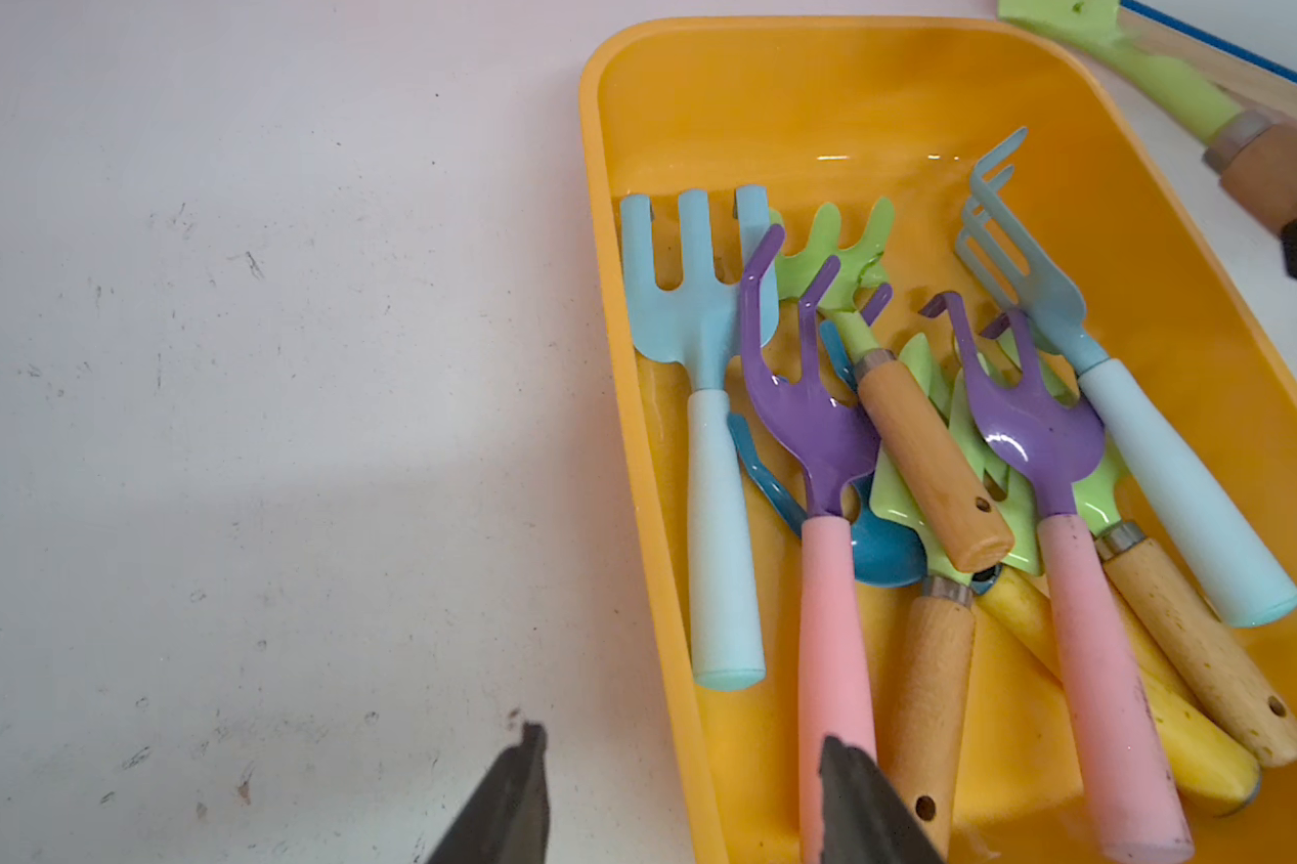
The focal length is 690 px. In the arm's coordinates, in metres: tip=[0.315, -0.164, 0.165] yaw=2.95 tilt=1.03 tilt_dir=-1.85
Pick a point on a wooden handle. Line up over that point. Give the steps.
Wooden handle: at (951, 494)
Spot straight below the gripper: (616, 822)
Error right in the image ≈ 0.111 m
Error up in the image ≈ 0.092 m
Image right, in the arm's axes = (cos(yaw), sin(yaw)) = (cos(2.95), sin(2.95)) = (-0.982, 0.190)
Image up, in the arm's axes = (-sin(yaw), cos(yaw)) = (-0.190, -0.982)
Move = error right × image right + error up × image up = 0.111 × (-0.982, 0.190) + 0.092 × (-0.190, -0.982) = (-0.126, -0.069) m
Goal = tip + move = (0.315, -0.164) + (-0.126, -0.069) = (0.189, -0.233) m
Distance to move = √((-0.126)² + (-0.069)²) = 0.144 m
Lined up before the move (within 0.02 m)? 0.144 ≥ 0.02, so no
